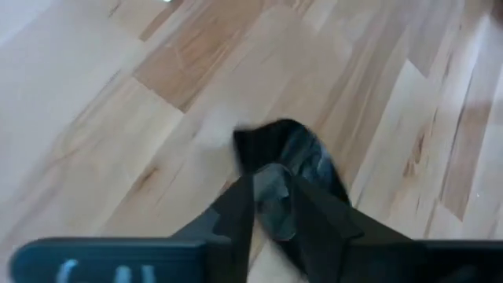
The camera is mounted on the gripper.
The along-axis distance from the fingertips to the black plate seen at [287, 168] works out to 3.2 cm.
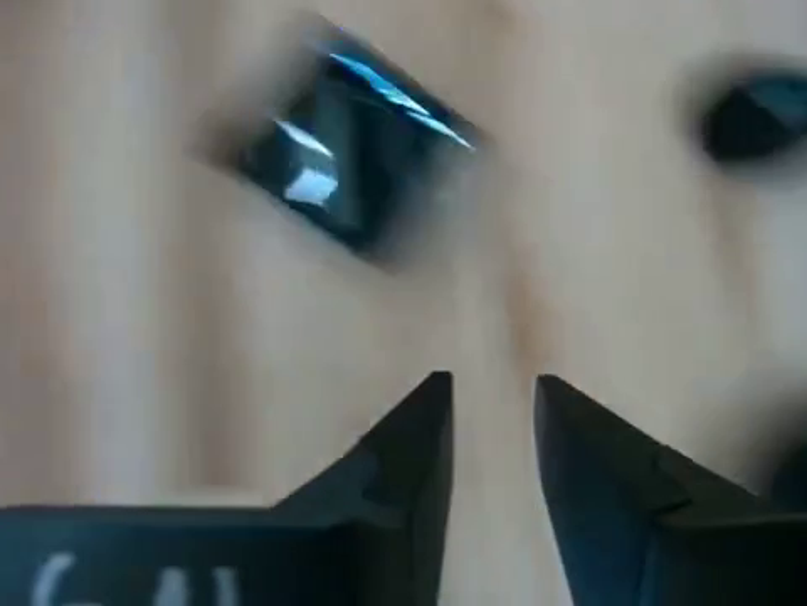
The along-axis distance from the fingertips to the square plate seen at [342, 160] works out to 9.1 cm.
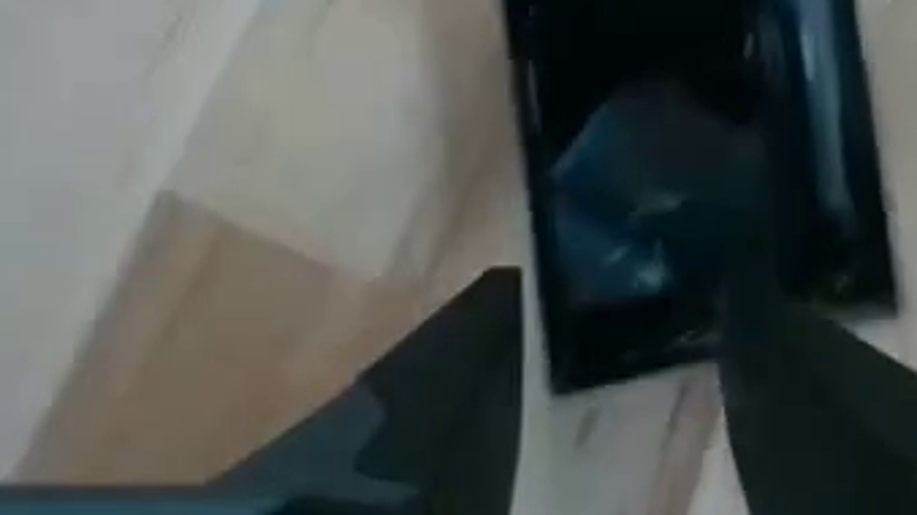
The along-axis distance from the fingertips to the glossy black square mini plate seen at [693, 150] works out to 2.5 cm.
